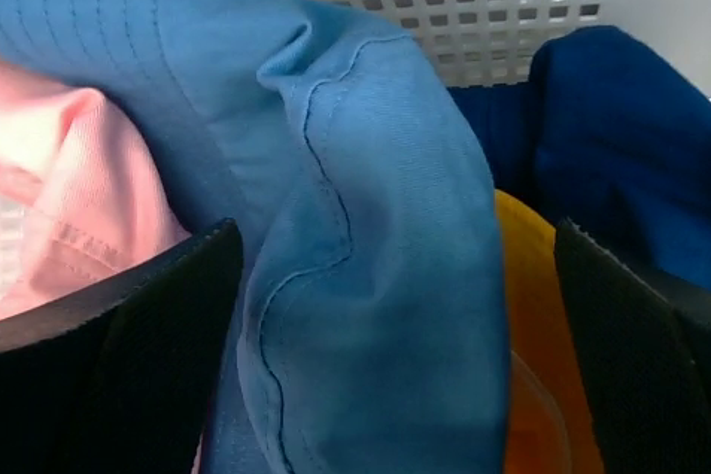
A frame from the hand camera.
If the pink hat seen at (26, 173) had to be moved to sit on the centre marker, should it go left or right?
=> Right.
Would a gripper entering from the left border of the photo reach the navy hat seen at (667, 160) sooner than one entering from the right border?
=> No.
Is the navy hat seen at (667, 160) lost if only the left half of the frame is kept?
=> Yes.
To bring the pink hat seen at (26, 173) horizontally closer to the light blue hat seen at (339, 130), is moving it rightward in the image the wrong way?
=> No.
